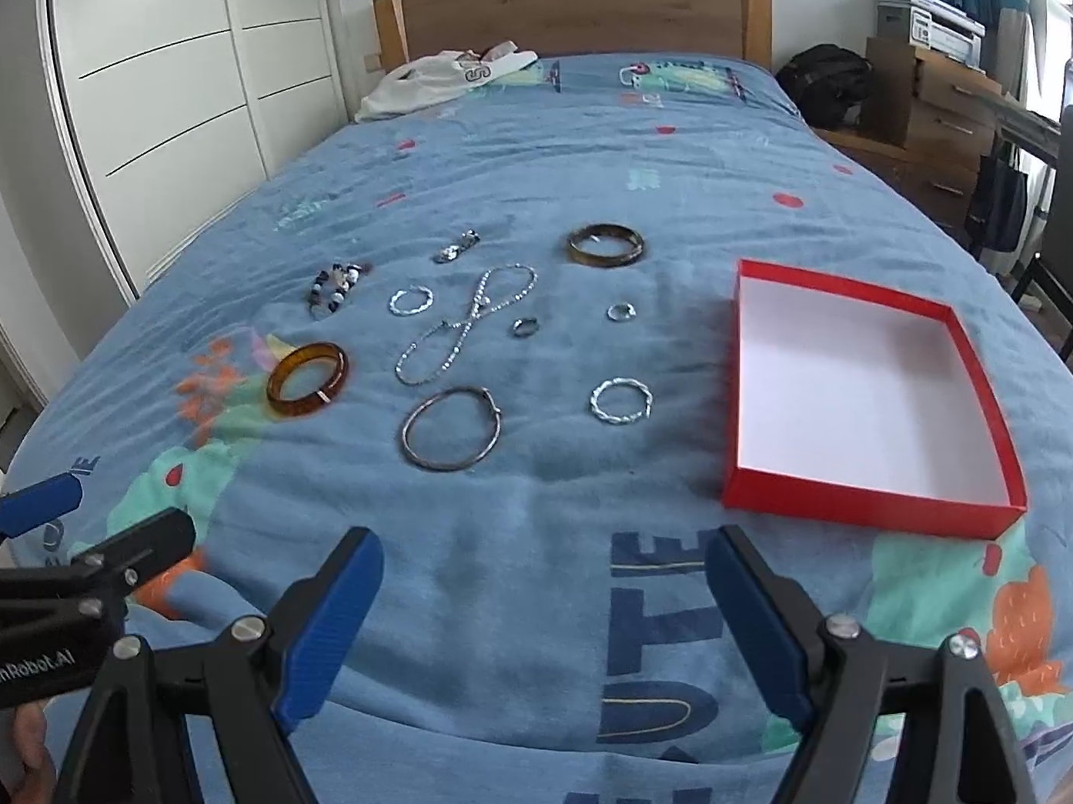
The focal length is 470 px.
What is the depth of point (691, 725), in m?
0.17
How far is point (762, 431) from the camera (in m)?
0.28
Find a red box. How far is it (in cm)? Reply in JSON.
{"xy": [864, 412], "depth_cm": 27.4}
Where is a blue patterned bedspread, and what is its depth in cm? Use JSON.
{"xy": [543, 708], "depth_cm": 18.6}
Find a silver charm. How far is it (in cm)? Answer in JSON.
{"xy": [620, 381], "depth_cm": 31.1}
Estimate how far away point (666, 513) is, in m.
0.24
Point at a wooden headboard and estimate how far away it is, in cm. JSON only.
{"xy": [556, 9], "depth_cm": 132.5}
